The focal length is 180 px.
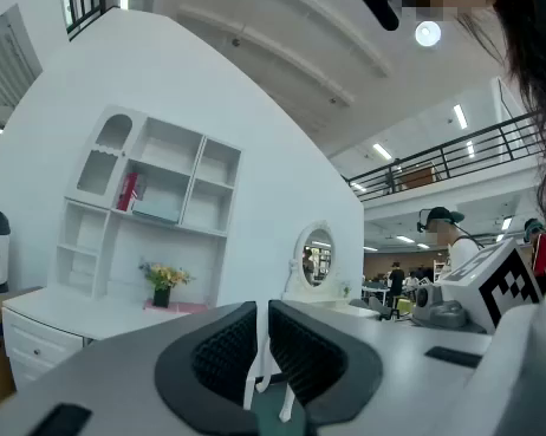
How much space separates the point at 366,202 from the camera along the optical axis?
431.6cm

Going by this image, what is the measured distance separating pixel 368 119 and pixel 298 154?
173.37 inches

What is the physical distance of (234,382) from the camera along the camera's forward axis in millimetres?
74

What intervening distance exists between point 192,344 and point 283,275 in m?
1.55

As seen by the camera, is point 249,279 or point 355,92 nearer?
point 249,279

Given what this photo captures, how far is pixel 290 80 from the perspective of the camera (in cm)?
437.6

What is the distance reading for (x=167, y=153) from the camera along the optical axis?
1.14 m

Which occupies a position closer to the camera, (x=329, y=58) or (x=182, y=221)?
(x=182, y=221)

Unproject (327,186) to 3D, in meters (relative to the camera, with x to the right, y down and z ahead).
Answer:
(0.650, -0.375, 2.055)

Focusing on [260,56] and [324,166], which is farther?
[260,56]

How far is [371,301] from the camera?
2263mm

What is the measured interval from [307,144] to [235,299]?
177.8 centimetres

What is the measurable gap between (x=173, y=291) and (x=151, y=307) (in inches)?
8.98

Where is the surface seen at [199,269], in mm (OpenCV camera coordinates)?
(-512, 367, 1152)

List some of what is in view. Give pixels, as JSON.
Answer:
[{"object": "desk", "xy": [54, 314]}]

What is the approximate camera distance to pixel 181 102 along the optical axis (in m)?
1.20

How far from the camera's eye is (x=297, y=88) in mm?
4575

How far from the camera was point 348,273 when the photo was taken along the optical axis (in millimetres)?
2033
